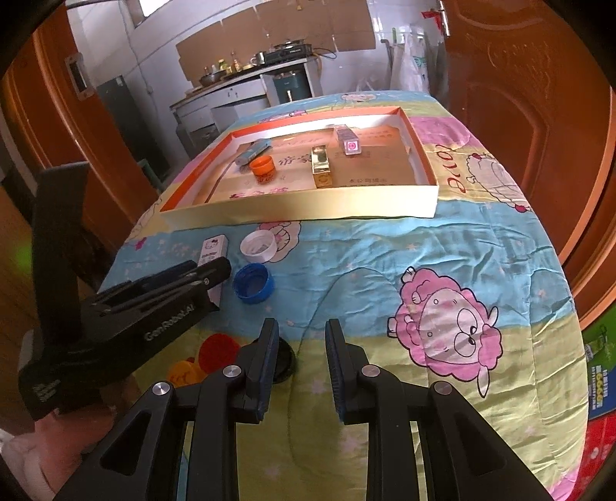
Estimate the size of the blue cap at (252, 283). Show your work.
Real size ≈ 3.0 cm
Endpoints: (235, 293), (270, 274)
Apparent size = √((270 − 235)² + (293 − 274)²) = 40 px
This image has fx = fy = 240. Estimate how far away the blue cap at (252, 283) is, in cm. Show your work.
Depth = focal length × real size ÷ apparent size = 240 × 3.0 ÷ 40 = 18.0 cm
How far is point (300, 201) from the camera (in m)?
0.197
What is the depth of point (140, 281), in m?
0.162
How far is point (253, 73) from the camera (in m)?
1.216
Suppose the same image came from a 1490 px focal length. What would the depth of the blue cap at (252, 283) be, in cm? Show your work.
Depth = focal length × real size ÷ apparent size = 1490 × 3.0 ÷ 40 = 111.8 cm
